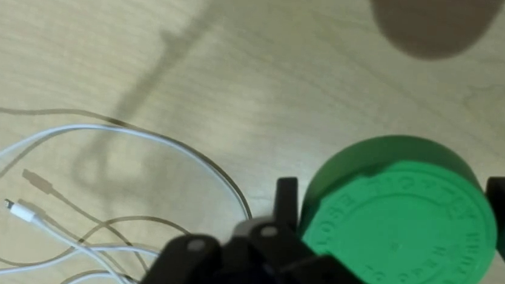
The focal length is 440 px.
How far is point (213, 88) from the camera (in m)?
0.281
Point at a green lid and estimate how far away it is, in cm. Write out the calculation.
Position in the image: (398, 215)
Opposite edges: (326, 163), (486, 270)
Span in the image = sqrt((486 - 326)^2 + (270 - 163)^2) = 192 px
Actual span: about 6.7 cm
Distance = focal length * actual span / span in the image = 440 * 6.7 / 192 = 15.4 cm
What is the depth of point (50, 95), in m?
0.295
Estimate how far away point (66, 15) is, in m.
0.275
